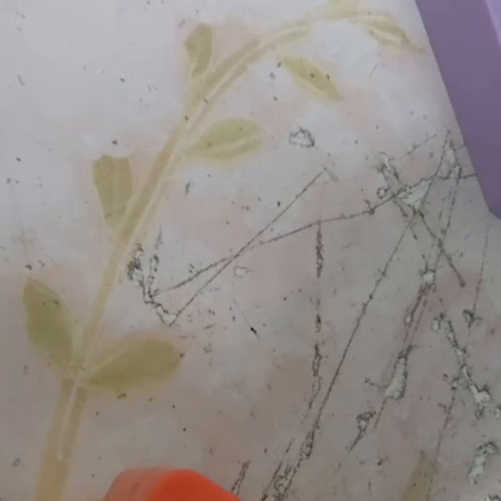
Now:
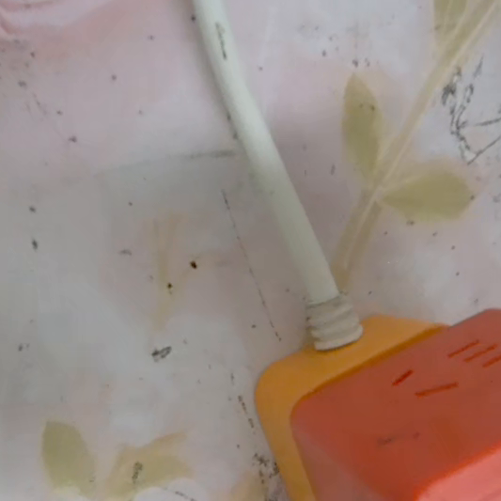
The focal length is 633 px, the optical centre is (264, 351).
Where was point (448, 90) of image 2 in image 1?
[133, 266]
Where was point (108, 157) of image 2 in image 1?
out of view
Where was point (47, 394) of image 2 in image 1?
out of view
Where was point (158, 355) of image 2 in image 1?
out of view
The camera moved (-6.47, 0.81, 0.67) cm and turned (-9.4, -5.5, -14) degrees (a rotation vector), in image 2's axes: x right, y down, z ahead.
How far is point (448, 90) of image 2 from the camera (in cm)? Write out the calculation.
In image 1: (133, 266)
Lens distortion: small, but non-square pixels can throw off triangulation
Depth by eye ≈ 18.4 cm
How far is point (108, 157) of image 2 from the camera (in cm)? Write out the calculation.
In image 1: out of view, so can't triangulate
Depth by eye ≈ 15.6 cm
